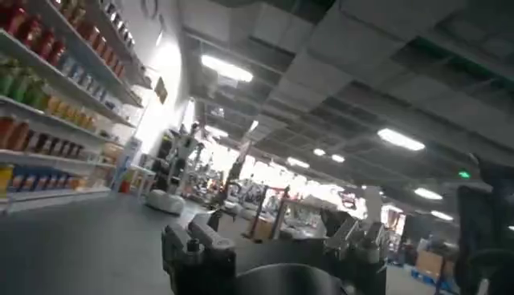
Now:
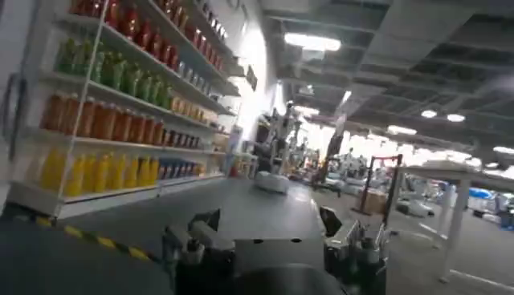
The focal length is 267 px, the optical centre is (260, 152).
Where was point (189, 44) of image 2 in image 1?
[82, 42]
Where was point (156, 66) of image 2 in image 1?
[27, 57]
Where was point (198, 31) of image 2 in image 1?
[97, 30]
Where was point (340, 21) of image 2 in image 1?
[254, 56]
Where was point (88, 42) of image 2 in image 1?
out of view
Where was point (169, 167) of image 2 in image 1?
[30, 178]
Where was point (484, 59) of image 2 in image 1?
[360, 115]
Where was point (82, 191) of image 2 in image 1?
out of view
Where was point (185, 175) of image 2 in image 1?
[55, 188]
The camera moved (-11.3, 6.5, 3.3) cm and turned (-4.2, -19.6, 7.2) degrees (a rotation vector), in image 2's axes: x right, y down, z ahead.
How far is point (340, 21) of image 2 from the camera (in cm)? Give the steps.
Match in image 1: (254, 56)
Lens distortion: small
With the camera's turn undone = (254, 56) rotated by (4.2, 19.6, -7.2) degrees = (335, 24)
Disparity in x = 335 - 340 = -5 px, too small to triangulate
Depth ≈ 547.5 cm
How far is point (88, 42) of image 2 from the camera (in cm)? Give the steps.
Match in image 1: out of view, so can't triangulate
Depth ≈ 144.2 cm
